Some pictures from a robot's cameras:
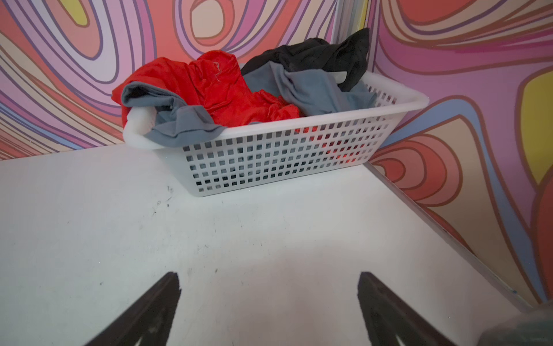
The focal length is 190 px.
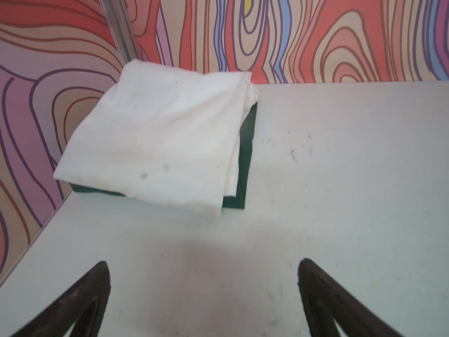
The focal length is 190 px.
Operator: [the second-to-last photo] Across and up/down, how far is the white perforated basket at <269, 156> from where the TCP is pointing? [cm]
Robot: 0.6 centimetres right / 0.0 centimetres up.
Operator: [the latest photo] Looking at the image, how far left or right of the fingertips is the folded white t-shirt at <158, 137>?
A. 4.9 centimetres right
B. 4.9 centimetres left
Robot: B.
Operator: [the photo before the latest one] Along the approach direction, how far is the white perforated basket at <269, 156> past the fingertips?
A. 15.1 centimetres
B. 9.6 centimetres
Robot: A.
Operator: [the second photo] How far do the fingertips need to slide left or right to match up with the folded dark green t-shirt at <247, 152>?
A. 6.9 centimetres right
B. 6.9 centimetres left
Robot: A.
